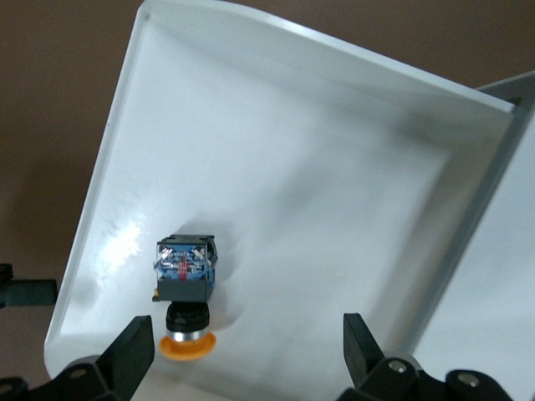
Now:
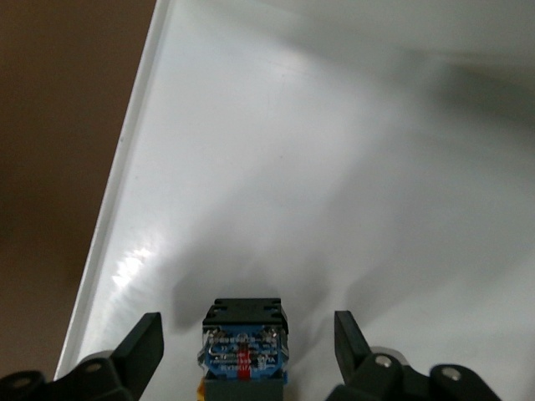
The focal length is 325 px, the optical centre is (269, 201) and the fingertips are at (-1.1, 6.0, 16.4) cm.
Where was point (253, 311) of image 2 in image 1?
[192, 239]
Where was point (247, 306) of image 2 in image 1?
[189, 237]
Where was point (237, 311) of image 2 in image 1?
[182, 239]
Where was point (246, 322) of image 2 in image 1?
[183, 243]
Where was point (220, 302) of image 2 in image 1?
[173, 236]
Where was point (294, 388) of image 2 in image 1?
[223, 296]
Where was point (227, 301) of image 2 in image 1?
[177, 234]
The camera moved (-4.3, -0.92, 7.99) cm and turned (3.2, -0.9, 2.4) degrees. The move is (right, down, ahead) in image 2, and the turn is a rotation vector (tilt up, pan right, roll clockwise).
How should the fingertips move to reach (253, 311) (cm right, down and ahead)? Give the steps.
Same point in image 1: (192, 239)
Lens distortion: small
With the camera's turn undone = (192, 239) rotated by (-3.2, 0.9, -2.4) degrees = (199, 260)
Shift in x = 199 - 253 = -54 px
Pixels from centre = 199 - 269 = -70 px
Depth = (focal length * move right - pixels from centre * move ahead) / shift = (325 * (-4.3) - (-70) * 7.99) / (-54) = (-1397.5 - (-559.3)) / (-54) = -838.2 / (-54) = 15.5 cm
Right of the camera = (x - centre x) * depth / focal length = (253 - 269) * 15.5 / 325 = -0.8 cm
Down from the camera = (y - centre y) * depth / focal length = (311 - 201) * 15.5 / 325 = 5.2 cm
From the fingertips = (right, down, depth) - fingertips = (-0.8, 5.2, 15.5) - (-1.1, 6.0, 16.4) = (0.3, -0.8, -0.9) cm
Is that point where the fingertips would close? yes
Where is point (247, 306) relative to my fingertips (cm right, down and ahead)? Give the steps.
Same point in image 1: (189, 237)
Lens distortion: small
With the camera's turn undone = (189, 237) rotated by (-3.2, 0.9, -2.4) degrees = (196, 259)
Shift in x = 196 - 247 = -51 px
Pixels from centre = 196 - 269 = -73 px
Depth = (focal length * move right - pixels from centre * move ahead) / shift = (325 * (-4.3) - (-73) * 7.99) / (-51) = (-1397.5 - (-583.27)) / (-51) = -814.23 / (-51) = 16.0 cm
Right of the camera = (x - centre x) * depth / focal length = (247 - 269) * 16.0 / 325 = -1.1 cm
Down from the camera = (y - centre y) * depth / focal length = (306 - 201) * 16.0 / 325 = 5.2 cm
From the fingertips = (right, down, depth) - fingertips = (-1.1, 5.2, 16.0) - (-1.1, 6.0, 16.4) = (0.0, -0.8, -0.4) cm
Is that point where the fingertips would close? yes
